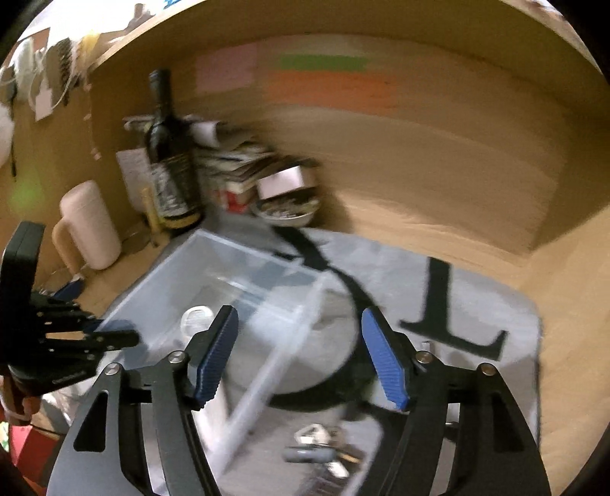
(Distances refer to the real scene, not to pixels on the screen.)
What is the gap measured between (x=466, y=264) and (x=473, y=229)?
72mm

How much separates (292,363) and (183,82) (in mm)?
563

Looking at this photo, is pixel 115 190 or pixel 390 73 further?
pixel 115 190

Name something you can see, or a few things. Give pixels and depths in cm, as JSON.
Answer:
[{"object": "dark stick", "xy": [320, 451], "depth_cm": 15.1}]

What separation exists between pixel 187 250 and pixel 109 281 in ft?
0.694

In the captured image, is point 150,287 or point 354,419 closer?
point 354,419

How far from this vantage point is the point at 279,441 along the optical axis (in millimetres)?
161

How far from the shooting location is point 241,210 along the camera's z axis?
1.231 ft

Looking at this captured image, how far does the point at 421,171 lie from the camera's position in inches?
12.46

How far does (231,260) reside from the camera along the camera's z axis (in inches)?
10.33

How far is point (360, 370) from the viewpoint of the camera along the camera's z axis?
217 mm

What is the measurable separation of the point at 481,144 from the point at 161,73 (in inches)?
18.05

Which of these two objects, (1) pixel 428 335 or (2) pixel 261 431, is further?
(1) pixel 428 335

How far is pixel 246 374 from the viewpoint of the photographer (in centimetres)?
21.2

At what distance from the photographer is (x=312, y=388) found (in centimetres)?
20.3

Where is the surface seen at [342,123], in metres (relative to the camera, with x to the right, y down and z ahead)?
(0.069, -0.205, 0.326)

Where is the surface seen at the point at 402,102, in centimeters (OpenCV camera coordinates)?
(15.0, -21.9, 26.6)

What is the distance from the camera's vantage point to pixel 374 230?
413mm
